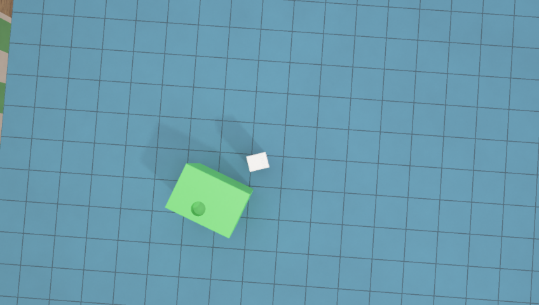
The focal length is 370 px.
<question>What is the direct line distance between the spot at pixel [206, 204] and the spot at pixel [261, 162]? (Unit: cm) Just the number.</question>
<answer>6.0</answer>
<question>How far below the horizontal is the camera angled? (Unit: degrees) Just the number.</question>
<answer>88</answer>
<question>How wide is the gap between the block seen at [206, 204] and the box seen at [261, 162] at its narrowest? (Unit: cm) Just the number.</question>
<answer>1.7</answer>
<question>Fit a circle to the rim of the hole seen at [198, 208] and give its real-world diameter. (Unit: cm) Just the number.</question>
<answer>1.3</answer>
